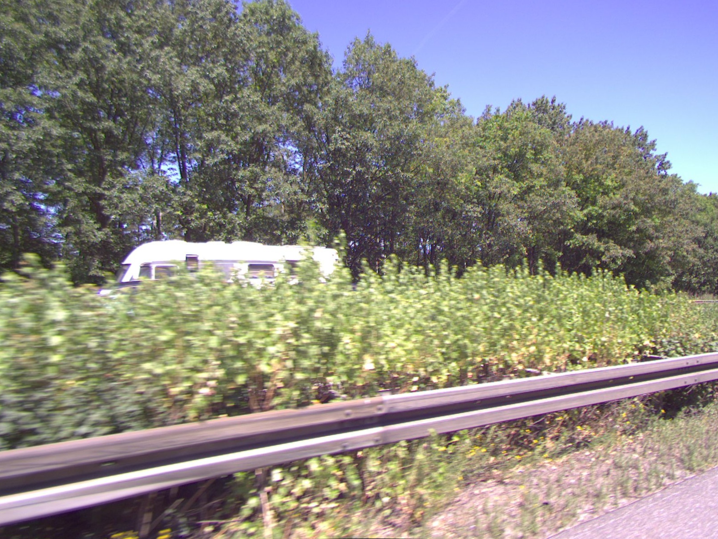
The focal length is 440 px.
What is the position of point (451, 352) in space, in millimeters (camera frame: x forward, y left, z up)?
(3308, -701, -600)

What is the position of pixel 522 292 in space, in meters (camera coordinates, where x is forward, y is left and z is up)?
(4.00, -1.50, -0.20)

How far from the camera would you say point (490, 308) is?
12.5 ft

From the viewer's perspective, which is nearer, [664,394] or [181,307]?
[181,307]

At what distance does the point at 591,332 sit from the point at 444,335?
211 centimetres

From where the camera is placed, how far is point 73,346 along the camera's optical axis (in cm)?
275

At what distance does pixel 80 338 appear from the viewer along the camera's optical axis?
2.56 metres

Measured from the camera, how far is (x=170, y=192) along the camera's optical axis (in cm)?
2529

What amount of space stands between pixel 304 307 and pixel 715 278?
69894 millimetres

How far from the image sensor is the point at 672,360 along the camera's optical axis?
4430 millimetres

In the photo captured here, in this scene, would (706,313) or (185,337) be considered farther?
(706,313)

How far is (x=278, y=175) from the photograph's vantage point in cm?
2639

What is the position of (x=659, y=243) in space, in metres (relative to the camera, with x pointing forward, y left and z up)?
(40.05, -27.99, 2.34)

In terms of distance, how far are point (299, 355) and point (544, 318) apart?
209 centimetres

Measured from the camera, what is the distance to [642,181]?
41584 millimetres

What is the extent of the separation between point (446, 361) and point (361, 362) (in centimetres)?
85

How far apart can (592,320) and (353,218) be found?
26.5 m

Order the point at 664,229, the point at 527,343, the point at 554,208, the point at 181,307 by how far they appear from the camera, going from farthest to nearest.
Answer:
the point at 664,229 → the point at 554,208 → the point at 527,343 → the point at 181,307

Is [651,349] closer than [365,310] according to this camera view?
No

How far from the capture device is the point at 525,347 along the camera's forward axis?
3.61 m

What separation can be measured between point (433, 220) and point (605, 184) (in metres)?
19.7

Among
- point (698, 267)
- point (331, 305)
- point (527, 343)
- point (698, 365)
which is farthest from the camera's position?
point (698, 267)

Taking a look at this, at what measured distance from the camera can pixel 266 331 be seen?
2.62 metres
